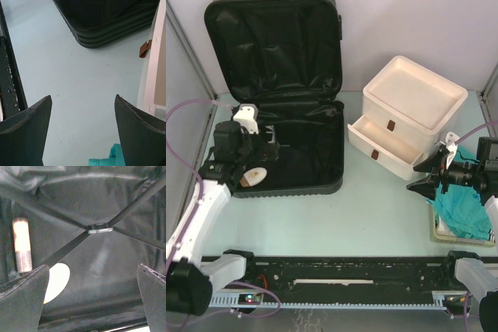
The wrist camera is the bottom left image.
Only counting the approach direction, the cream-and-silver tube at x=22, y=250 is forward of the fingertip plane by 0.118 meters.
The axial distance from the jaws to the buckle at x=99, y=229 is 0.117 meters.
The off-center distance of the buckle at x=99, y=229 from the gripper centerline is 0.011 meters to the right.
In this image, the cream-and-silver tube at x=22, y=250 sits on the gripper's left.
